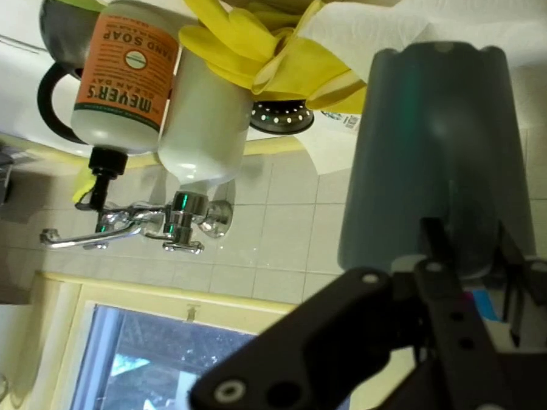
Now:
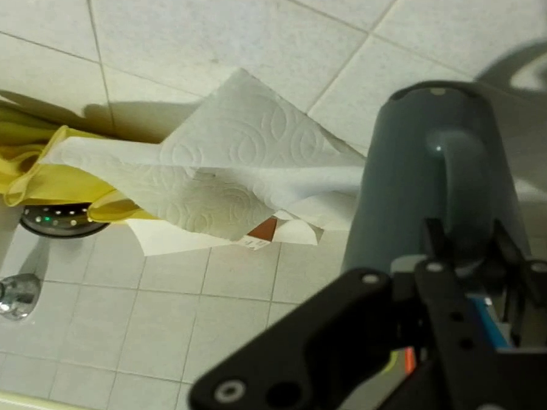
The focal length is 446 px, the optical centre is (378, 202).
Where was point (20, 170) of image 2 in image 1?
[274, 53]
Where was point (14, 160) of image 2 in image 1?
[275, 37]
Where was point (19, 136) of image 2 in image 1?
[275, 20]
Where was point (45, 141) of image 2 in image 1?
[293, 21]
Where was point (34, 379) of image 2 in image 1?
[238, 284]
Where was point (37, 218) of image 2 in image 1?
[263, 117]
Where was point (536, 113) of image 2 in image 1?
out of view
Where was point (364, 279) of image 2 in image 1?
on the gripper
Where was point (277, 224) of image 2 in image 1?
hidden
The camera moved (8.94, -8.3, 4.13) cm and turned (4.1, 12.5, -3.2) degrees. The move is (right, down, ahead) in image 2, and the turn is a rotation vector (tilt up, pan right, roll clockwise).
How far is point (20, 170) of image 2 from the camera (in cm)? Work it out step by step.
Same point in image 1: (274, 53)
Lens distortion: small
Corrected for the turn = (274, 53) rotated by (-4.1, -12.5, 3.2) degrees = (176, 69)
Shift in x = 176 − 20 = 156 px
Pixels from centre = 176 − 378 = -202 px
Depth = (focal length × move right − pixels from centre × move ahead) ÷ shift = (446 × 8.94 − (-202) × 4.13) ÷ 156 = (3987.24 − (-834.26)) ÷ 156 = 4821.5 ÷ 156 = 30.9 cm
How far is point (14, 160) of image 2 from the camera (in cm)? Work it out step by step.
Same point in image 1: (275, 37)
Lens distortion: small
Corrected for the turn = (275, 37) rotated by (-4.1, -12.5, 3.2) degrees = (179, 53)
Shift in x = 179 − 14 = 165 px
Pixels from centre = 179 − 378 = -199 px
Depth = (focal length × move right − pixels from centre × move ahead) ÷ shift = (446 × 8.94 − (-199) × 4.13) ÷ 165 = (3987.24 − (-821.87)) ÷ 165 = 4809.11 ÷ 165 = 29.1 cm
